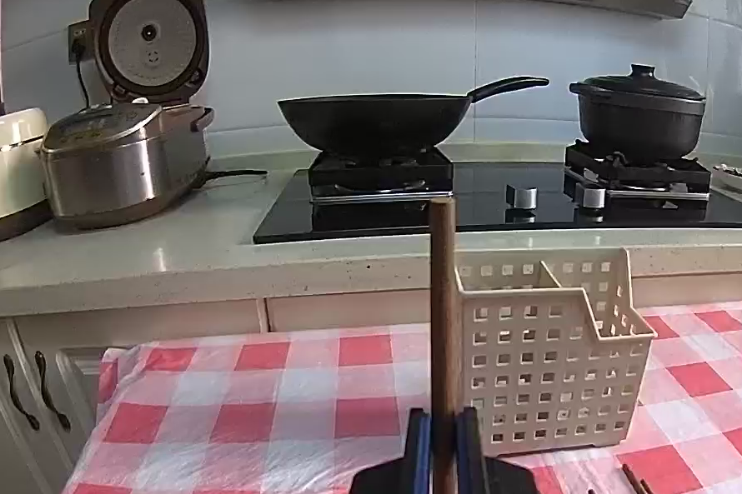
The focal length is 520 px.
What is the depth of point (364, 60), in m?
0.986
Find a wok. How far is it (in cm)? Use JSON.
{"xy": [364, 125], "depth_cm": 68.5}
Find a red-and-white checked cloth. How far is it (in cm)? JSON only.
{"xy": [221, 444], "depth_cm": 40.0}
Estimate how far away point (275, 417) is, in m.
0.436
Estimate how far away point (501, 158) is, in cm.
109.7
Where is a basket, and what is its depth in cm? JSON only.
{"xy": [554, 342], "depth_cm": 35.0}
